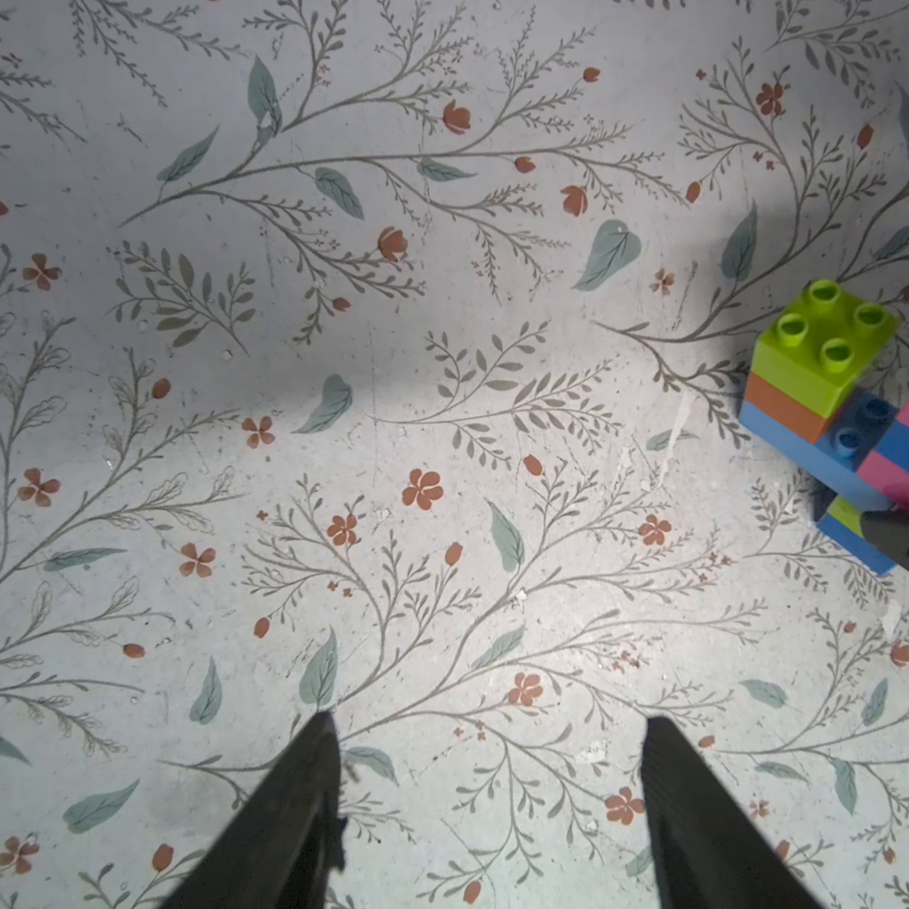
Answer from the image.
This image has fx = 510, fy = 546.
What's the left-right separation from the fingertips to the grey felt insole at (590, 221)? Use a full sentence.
I can't find the grey felt insole in this picture.
Give a pixel on an orange brick, and its distance along the optical axis in cm.
(788, 404), 19.0 centimeters
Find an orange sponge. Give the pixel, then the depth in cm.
I don't see any orange sponge in this image.
Find any studs and give the pixel.
(825, 291)
